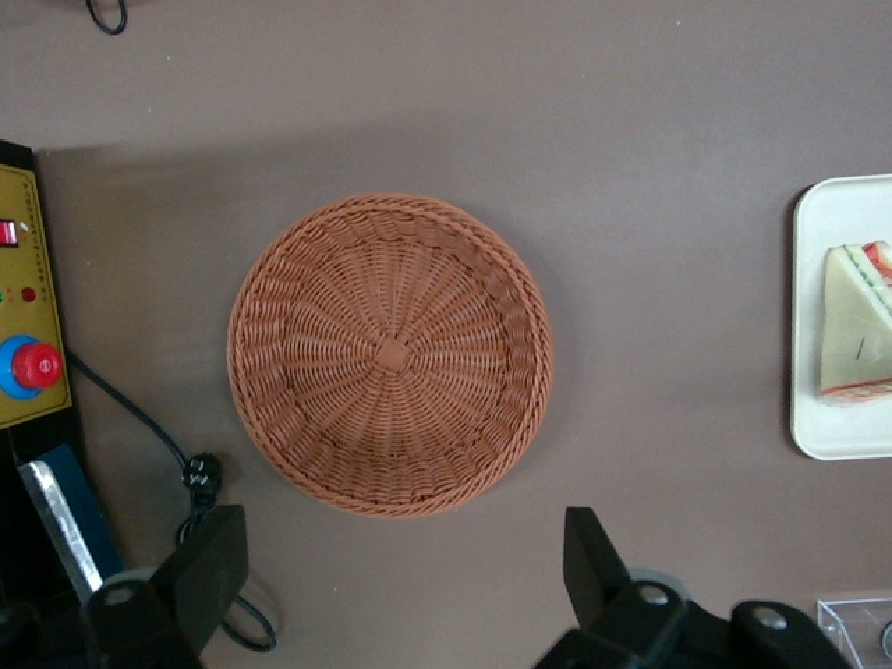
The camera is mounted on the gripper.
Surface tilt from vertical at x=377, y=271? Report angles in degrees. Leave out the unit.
89

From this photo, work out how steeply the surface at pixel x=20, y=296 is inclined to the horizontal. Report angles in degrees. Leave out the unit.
85

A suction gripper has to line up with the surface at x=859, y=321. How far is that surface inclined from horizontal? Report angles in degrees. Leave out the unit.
64

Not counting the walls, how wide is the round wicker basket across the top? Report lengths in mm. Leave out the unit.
272

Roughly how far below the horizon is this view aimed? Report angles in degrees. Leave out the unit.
83

